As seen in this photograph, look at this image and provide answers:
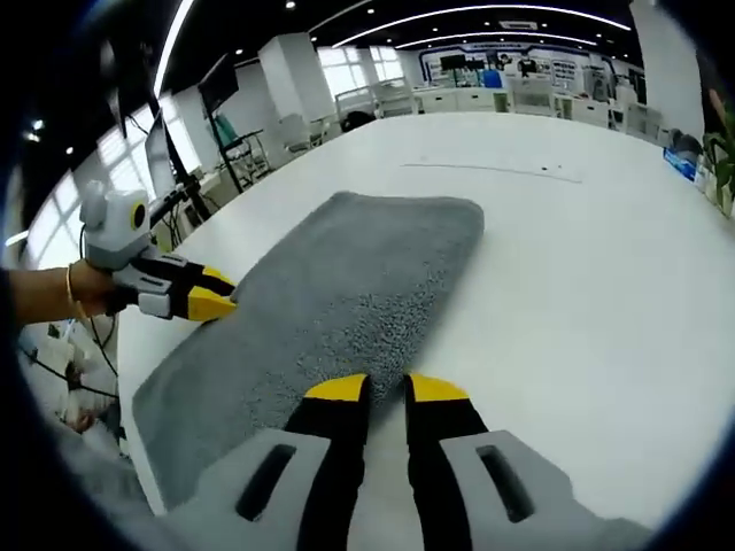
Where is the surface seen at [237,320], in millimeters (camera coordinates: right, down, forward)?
(-119, 44, 173)

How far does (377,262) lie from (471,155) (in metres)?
0.316

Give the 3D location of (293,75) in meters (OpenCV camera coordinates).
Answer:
(-1.460, -3.266, 2.937)

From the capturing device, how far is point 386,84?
230.6 cm

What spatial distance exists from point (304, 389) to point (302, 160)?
71.1 centimetres

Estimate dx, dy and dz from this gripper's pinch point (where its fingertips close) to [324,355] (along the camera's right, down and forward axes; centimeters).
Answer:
(-4.3, -0.5, 0.4)

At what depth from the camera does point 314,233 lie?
0.233 meters

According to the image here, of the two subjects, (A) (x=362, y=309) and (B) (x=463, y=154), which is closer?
(A) (x=362, y=309)

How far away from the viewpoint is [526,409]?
9.5 cm

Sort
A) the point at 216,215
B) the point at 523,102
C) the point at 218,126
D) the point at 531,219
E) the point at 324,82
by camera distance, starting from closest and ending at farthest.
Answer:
the point at 531,219 → the point at 216,215 → the point at 218,126 → the point at 523,102 → the point at 324,82

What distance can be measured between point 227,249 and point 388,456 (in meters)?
0.364

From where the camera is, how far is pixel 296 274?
19.2 cm

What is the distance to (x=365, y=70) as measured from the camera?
4384mm

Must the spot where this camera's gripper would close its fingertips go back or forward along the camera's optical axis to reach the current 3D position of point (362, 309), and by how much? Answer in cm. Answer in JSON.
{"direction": "forward", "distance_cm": 2.1}

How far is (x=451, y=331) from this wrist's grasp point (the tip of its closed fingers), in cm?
4.1

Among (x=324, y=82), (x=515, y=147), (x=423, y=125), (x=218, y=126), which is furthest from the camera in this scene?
(x=324, y=82)

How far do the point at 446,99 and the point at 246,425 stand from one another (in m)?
2.906

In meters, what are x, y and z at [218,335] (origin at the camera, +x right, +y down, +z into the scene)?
(-0.135, 0.057, 0.165)

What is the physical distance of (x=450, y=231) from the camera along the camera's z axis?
0.183 metres

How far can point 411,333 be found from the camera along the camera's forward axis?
132mm

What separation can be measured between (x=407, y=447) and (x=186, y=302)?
20.7cm

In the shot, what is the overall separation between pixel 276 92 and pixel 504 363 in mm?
4837

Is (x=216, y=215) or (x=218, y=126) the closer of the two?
(x=216, y=215)

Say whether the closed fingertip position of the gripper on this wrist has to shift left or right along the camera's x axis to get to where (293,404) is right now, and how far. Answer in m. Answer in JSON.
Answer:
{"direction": "left", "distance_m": 0.058}

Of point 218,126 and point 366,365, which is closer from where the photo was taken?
point 366,365

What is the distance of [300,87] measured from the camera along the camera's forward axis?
10.259 ft

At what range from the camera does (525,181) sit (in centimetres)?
26.5
